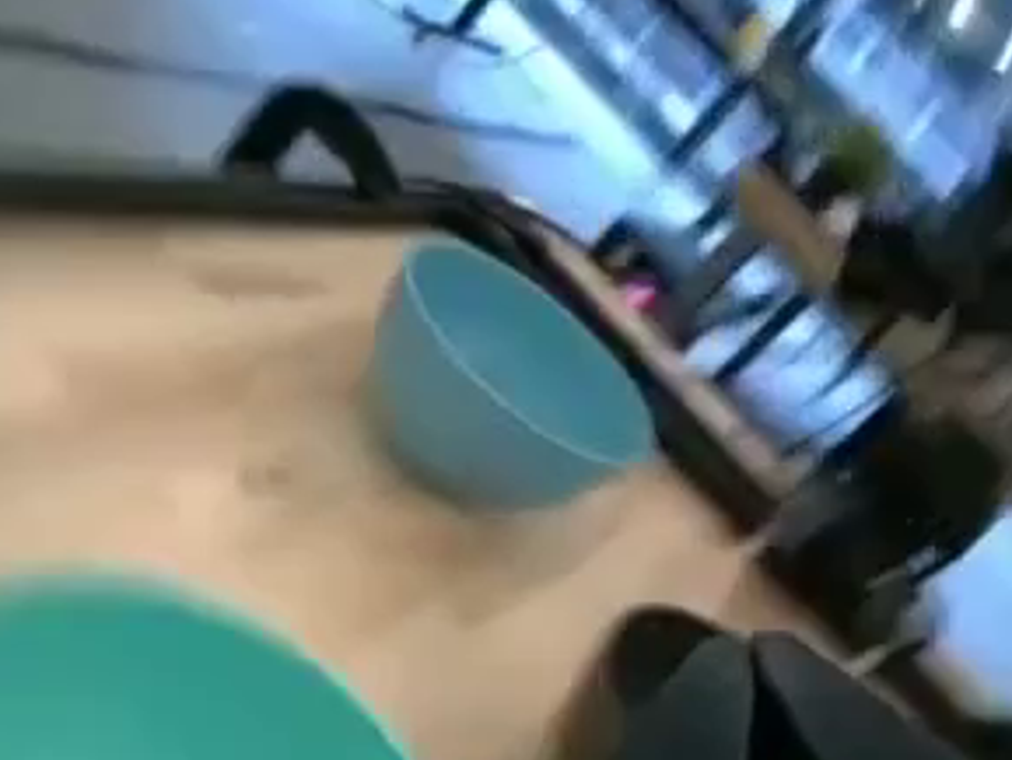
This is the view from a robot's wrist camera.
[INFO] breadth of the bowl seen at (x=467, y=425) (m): 0.12
